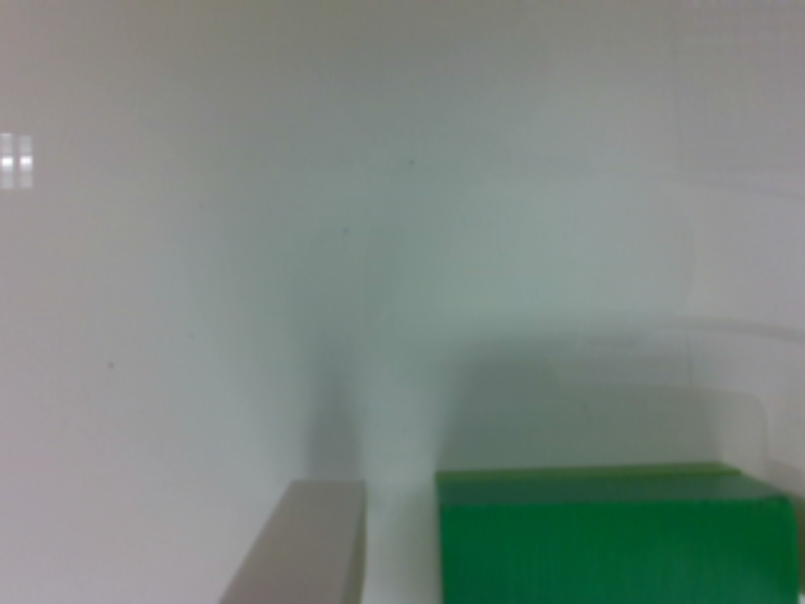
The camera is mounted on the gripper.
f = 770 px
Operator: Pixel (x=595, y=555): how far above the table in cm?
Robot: 2.5
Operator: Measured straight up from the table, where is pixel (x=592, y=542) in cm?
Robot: 2.5
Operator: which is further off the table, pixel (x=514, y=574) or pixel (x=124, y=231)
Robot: pixel (x=514, y=574)
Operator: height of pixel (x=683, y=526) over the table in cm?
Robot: 2.5
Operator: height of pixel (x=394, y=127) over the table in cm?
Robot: 0.0
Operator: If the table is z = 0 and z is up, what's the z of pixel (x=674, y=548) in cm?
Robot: 2.5
